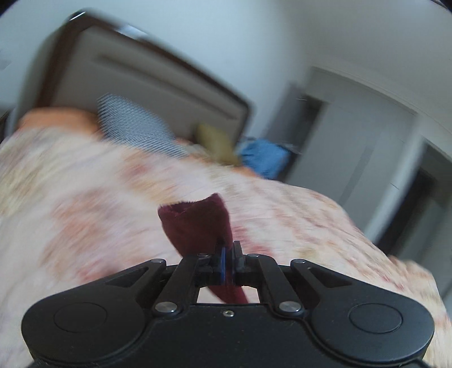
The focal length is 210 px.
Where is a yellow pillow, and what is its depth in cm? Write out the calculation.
Position in the image: (214, 139)
Endpoints: (199, 124), (236, 165)
Span in the image = √((236 - 199)² + (165 - 124)²) = 55 px
Real span ≈ 43.5 cm
Distance = focal length · real span / span in the image = 210 · 43.5 / 55 = 166.1 cm
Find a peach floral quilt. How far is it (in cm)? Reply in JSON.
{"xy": [80, 201], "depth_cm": 28.9}
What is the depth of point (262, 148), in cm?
259.9
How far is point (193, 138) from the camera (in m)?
1.573
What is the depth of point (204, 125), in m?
1.570
